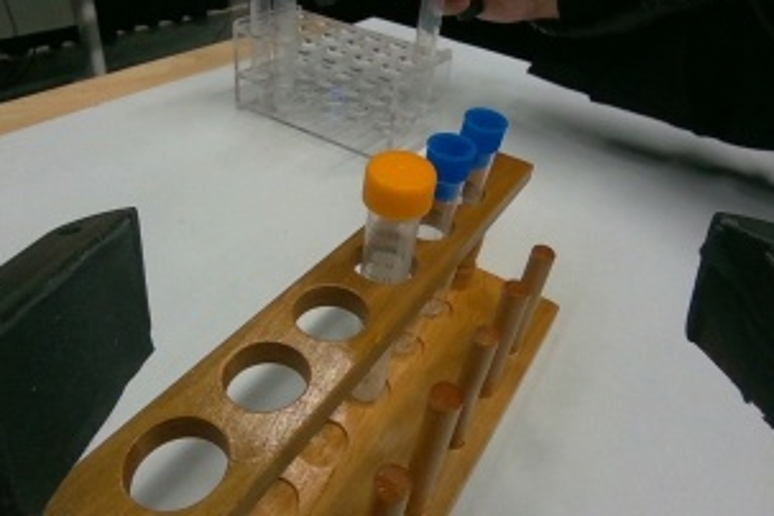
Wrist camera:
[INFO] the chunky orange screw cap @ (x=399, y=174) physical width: 2.0cm
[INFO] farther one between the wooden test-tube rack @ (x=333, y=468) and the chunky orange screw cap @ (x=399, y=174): the wooden test-tube rack
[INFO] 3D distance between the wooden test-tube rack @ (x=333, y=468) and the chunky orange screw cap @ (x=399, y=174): 11.3cm
